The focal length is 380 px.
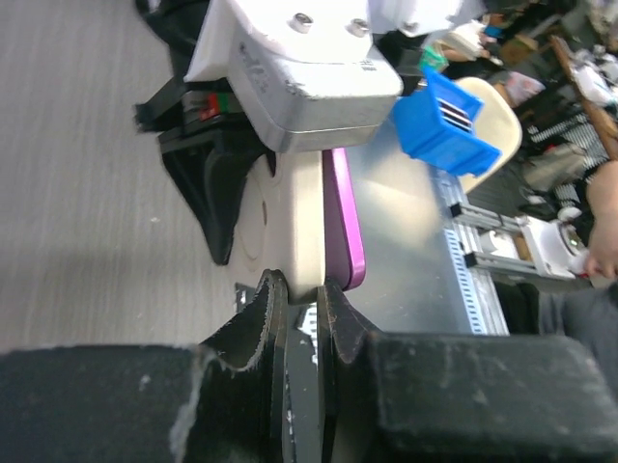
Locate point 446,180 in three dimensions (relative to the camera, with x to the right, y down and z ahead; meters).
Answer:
(0.312, -0.120, 0.862)

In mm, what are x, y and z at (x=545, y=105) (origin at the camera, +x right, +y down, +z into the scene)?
(2133, -1161, 3401)

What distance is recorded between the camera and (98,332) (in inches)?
14.04

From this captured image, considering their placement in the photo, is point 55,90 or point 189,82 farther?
point 55,90

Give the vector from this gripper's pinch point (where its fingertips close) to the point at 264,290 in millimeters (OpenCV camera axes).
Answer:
(-11, -1, -32)

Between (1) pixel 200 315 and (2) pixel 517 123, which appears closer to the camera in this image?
(1) pixel 200 315

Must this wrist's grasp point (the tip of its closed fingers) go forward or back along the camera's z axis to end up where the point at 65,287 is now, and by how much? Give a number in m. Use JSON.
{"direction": "forward", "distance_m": 0.205}

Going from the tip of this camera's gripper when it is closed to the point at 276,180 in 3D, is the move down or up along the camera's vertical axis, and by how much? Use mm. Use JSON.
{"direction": "up", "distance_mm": 38}

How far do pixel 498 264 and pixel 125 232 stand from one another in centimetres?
71.7

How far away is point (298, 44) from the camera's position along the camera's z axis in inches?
3.82

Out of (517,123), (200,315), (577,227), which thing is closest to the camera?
(200,315)

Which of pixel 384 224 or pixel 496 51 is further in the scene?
pixel 496 51

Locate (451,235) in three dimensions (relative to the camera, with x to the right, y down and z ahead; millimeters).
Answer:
(292, 5, 782)

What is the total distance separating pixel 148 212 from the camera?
0.431 meters

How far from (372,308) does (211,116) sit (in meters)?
0.471

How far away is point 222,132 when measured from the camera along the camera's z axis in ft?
0.480

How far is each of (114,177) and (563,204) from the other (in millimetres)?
3830

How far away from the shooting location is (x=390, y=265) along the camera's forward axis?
0.635 m

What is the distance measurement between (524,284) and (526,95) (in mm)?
2666

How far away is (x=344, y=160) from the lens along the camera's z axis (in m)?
0.138

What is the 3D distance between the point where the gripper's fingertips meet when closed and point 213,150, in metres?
0.063

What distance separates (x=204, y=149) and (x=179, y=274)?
265 millimetres

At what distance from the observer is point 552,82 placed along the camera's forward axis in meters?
3.098

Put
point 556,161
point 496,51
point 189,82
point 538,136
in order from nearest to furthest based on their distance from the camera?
point 189,82, point 556,161, point 538,136, point 496,51

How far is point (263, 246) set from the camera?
170 mm

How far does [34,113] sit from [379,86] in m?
0.441

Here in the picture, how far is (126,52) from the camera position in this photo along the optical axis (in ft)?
1.644
